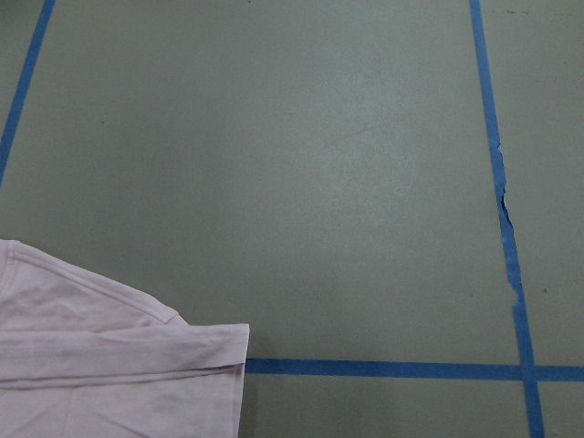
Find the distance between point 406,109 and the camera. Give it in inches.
14.1in
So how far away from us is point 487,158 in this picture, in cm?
34.4cm
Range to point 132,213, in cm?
32.1cm
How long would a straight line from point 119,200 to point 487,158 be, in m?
0.295m
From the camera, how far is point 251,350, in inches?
11.3in
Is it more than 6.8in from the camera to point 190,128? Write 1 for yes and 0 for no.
1
